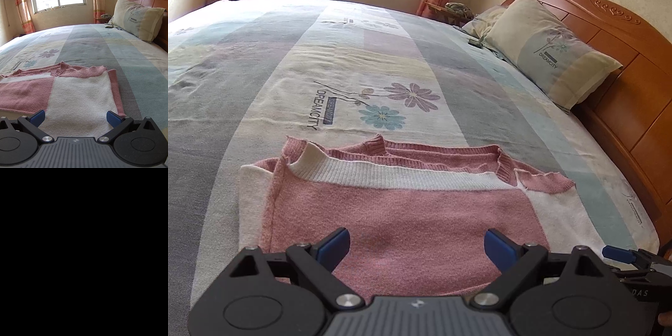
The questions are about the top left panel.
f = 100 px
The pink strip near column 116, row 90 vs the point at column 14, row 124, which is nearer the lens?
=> The point at column 14, row 124 is nearer.
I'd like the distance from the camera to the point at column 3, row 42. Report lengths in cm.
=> About 162.5 cm from the camera.
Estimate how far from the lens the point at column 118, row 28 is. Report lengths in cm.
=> I'd say 95.4 cm.
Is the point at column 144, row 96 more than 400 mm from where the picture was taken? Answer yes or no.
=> no
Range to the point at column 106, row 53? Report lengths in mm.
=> Estimated at 405 mm.
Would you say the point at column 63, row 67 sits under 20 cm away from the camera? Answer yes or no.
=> no
